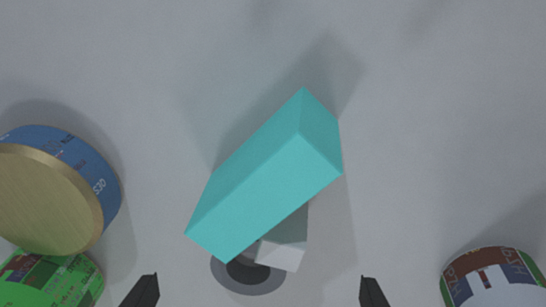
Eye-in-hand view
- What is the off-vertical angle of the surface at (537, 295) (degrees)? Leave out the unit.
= 0
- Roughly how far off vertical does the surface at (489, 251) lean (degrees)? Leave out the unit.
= 0
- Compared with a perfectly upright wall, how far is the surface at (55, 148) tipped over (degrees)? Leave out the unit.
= 0
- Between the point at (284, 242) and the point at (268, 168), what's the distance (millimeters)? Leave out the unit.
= 57
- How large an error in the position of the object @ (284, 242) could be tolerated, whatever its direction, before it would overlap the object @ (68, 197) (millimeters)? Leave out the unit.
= 98
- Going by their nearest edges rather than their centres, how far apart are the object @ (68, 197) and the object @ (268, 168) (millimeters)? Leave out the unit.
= 62
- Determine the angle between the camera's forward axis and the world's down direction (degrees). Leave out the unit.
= 28
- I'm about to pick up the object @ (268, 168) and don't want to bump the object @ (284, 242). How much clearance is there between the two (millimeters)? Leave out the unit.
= 6
